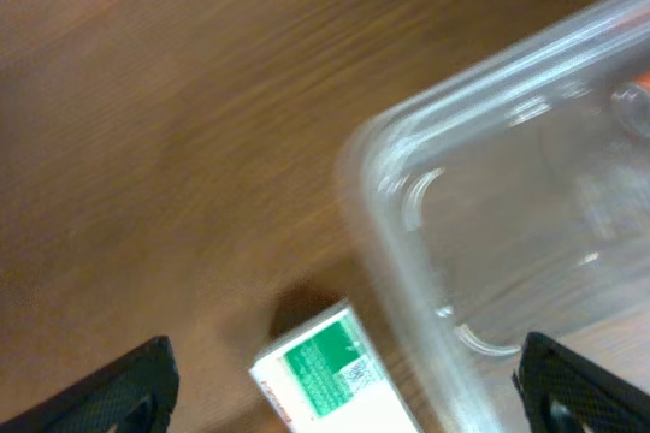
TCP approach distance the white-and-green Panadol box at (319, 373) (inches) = 2.3
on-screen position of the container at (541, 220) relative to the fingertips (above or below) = above
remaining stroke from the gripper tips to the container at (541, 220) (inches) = 4.2
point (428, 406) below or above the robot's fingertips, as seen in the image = below
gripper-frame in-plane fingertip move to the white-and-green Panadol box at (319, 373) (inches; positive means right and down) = -0.5, 2.8
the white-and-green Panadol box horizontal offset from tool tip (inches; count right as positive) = -0.5
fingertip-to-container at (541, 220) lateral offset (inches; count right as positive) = 3.8
